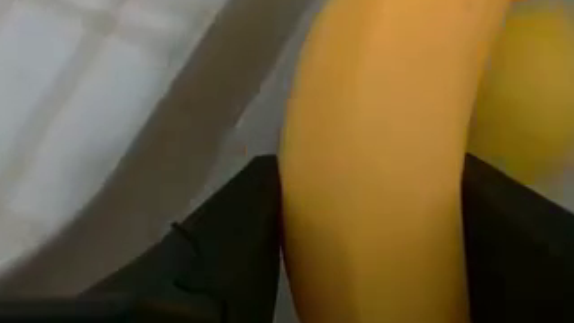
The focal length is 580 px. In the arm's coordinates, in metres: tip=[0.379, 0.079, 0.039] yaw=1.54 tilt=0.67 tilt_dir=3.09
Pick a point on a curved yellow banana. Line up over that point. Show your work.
Curved yellow banana: pixel (399, 113)
Going straight down, the gripper lands at: (363, 176)
Offset right in the picture ~ 0.003 m
Offset up in the picture ~ 0.007 m
Picture right, in the arm's axes = (cos(yaw), sin(yaw)) = (cos(1.54), sin(1.54)) = (0.031, 1.000)
Picture up, in the arm's axes = (-sin(yaw), cos(yaw)) = (-1.000, 0.031)
Move = offset right * picture right + offset up * picture up = 0.003 * (0.031, 1.000) + 0.007 * (-1.000, 0.031) = (-0.007, 0.003) m
New position = tip + move = (0.379, 0.079) + (-0.007, 0.003) = (0.372, 0.082) m
Distance to move = sqrt((-0.007)**2 + 0.003**2) = 0.008 m
Lined up already (within 0.02 m)? 0.008 < 0.02, so yes
